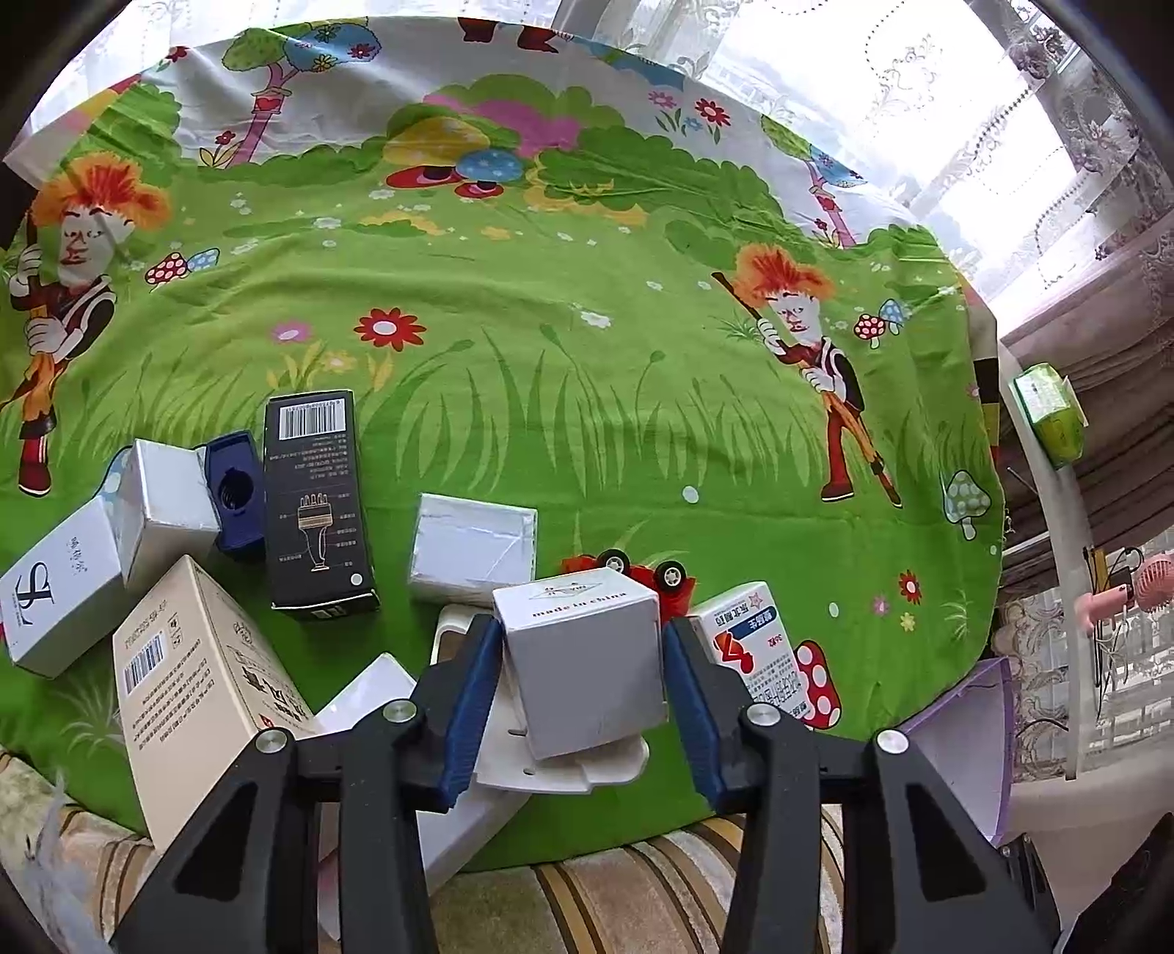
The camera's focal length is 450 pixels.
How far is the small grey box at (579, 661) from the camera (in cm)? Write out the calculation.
Real size ≈ 3.8 cm
Opposite edges: (512, 677), (660, 643)
Apparent size = √((660 − 512)² + (677 − 643)²) = 152 px
Distance from the camera = focal length × real size ÷ apparent size = 450 × 3.8 ÷ 152 = 11.2 cm
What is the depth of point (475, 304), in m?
0.247
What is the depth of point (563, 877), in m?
0.143
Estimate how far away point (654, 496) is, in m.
0.235
